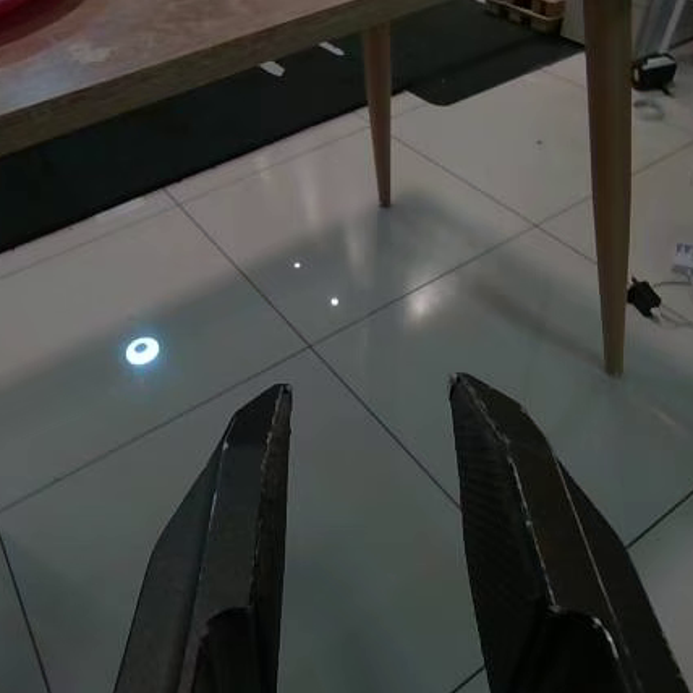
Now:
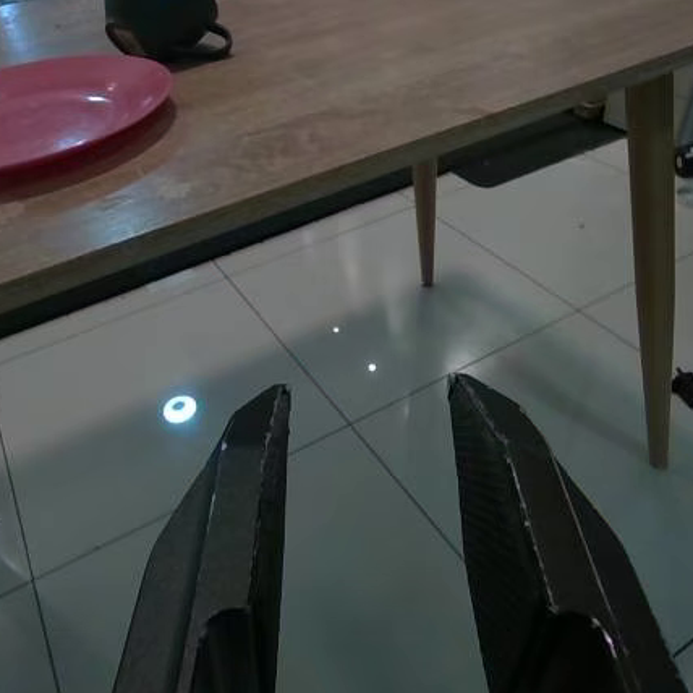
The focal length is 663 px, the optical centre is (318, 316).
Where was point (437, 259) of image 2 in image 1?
[394, 178]
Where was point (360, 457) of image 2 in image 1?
[321, 378]
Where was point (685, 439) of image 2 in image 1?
[639, 347]
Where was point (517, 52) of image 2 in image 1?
out of view
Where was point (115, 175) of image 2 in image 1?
[25, 44]
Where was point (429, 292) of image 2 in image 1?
[387, 212]
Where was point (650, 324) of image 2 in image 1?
[607, 228]
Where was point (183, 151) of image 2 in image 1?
[102, 18]
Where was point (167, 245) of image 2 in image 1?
[84, 113]
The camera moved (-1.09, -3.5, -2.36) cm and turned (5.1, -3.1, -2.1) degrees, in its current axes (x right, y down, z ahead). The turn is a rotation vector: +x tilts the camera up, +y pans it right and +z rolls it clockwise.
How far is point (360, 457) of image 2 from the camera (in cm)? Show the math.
Match in image 1: (321, 378)
Lens distortion: small
With the camera's turn undone = (321, 378) rotated by (-5.1, 3.1, 2.1) degrees = (354, 439)
Parallax in y = 439 - 457 = -18 px
Pixels from centre = 439 - 316 = 123 px
Depth = (focal length * move down - pixels from centre * move ahead) / parallax = (663 * (-3.5) - 123 * (-2.36)) / (-18) = (-2320.5 - (-290.28)) / (-18) = -2030.22 / (-18) = 112.8 cm
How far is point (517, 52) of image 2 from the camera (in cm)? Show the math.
Match in image 1: out of view, so can't triangulate
Estimated depth ≈ 52.0 cm
